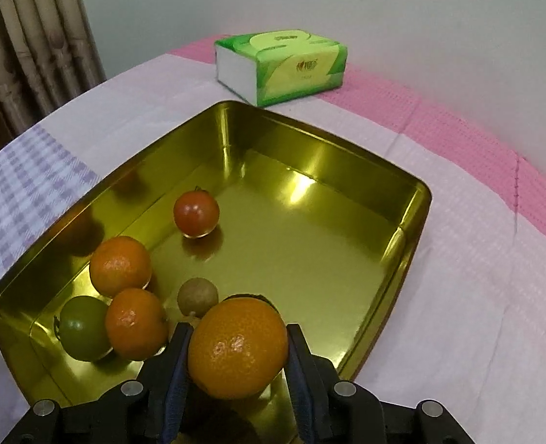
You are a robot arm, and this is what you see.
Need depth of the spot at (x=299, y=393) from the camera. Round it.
8cm
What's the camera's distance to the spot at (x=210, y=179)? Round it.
23cm
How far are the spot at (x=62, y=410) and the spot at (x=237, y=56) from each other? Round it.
33cm
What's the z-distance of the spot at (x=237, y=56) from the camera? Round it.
29cm
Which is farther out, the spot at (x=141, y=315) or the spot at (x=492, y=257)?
the spot at (x=492, y=257)
